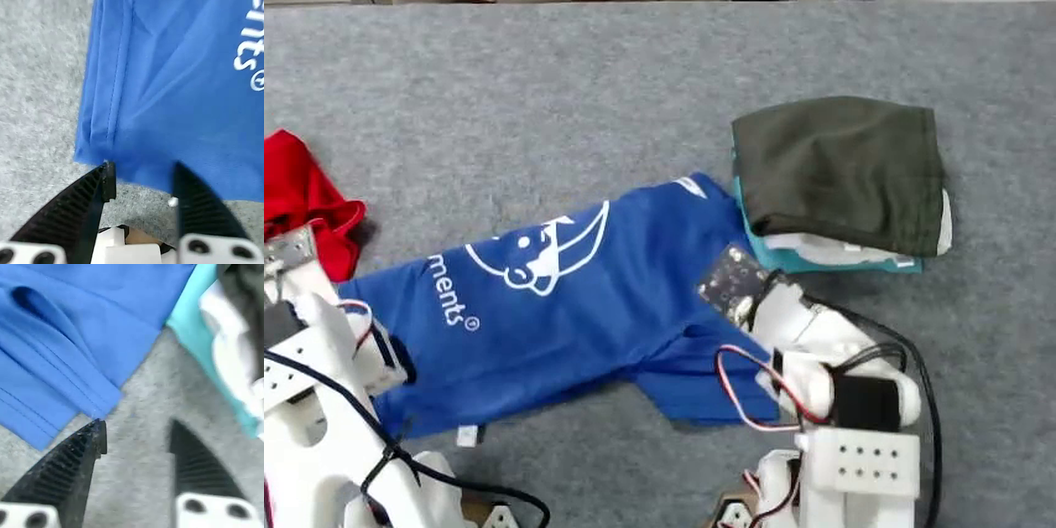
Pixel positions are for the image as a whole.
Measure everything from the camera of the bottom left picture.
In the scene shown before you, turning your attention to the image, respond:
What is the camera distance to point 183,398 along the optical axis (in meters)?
0.207

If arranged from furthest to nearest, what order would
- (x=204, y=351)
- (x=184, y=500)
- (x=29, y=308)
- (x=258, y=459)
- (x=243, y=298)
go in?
(x=258, y=459)
(x=204, y=351)
(x=29, y=308)
(x=243, y=298)
(x=184, y=500)

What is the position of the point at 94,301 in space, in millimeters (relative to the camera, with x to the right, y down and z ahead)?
(-25, -63, 165)

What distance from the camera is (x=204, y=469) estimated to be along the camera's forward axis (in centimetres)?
9.5

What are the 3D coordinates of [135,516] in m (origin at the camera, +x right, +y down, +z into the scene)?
(0.002, 0.102, 0.213)

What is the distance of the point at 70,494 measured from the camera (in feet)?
0.277

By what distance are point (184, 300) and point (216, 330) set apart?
0.030 metres

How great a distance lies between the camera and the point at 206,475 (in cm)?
9.2

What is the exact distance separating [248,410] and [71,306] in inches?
6.03

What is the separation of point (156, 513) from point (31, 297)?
0.194 m

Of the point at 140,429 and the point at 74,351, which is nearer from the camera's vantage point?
the point at 74,351

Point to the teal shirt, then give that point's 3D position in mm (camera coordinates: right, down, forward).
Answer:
(196, 325), at (44, -49, 174)

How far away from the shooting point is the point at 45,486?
0.282 ft

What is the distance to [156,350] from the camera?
189mm

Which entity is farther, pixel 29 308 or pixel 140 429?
pixel 140 429

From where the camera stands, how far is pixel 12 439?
6.46 inches

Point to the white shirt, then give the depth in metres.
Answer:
(233,346), 0.159 metres

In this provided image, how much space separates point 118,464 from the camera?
0.197 meters
